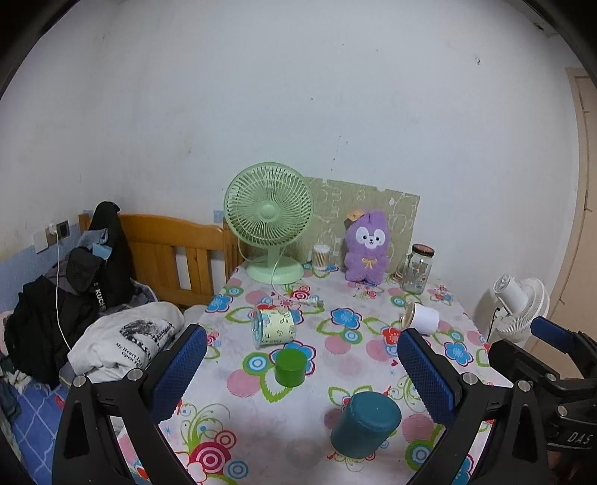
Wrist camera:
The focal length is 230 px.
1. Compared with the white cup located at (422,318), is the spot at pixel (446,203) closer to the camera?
No.
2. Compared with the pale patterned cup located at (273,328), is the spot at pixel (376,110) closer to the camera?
No.
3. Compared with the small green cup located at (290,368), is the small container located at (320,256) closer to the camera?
No.
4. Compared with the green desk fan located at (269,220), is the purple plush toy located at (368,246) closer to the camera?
No.
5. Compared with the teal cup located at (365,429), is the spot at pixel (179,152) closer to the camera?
No.
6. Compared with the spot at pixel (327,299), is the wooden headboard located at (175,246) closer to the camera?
No.
